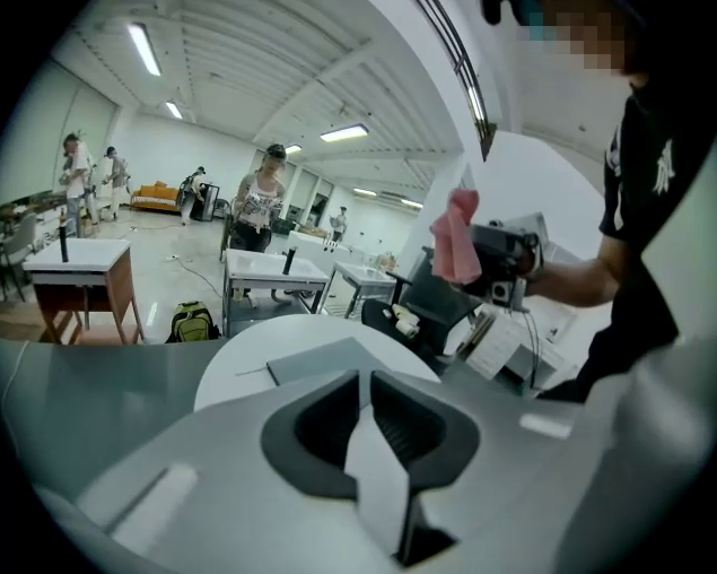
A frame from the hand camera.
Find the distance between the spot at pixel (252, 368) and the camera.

The camera is 0.9 ft from the spot at pixel (252, 368).

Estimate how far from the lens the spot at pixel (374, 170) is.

13.8 ft, roughly.

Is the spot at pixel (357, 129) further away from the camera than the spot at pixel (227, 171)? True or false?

false

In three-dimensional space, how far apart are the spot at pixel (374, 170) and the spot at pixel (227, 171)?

My estimate is 14.4 ft.

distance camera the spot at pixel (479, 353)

Its depth is about 6.2 ft.

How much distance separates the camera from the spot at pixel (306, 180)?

Approximately 16.9 ft.

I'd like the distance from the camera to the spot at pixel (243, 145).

Somewhere near 12.0 ft.

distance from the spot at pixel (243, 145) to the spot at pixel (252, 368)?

That's roughly 21.3 ft.

